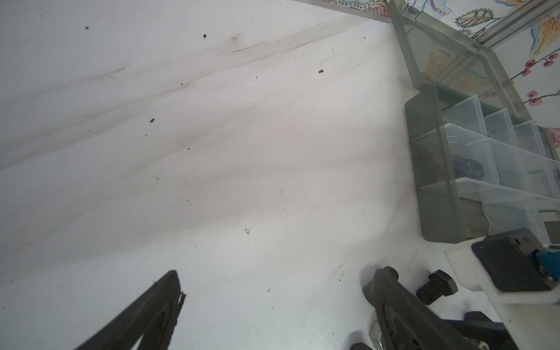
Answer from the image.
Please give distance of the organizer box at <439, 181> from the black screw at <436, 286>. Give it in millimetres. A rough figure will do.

My estimate is 111 mm.

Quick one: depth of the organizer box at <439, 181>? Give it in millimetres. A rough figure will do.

I'd say 234 mm.

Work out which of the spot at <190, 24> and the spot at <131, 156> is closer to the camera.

Pretty sure it's the spot at <131, 156>.

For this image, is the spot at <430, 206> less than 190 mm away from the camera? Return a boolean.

False

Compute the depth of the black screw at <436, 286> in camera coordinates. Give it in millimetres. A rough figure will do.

It's roughly 219 mm from the lens.

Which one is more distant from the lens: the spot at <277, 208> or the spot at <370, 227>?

My answer is the spot at <370, 227>.

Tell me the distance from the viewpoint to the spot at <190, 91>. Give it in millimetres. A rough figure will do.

It's about 194 mm away.

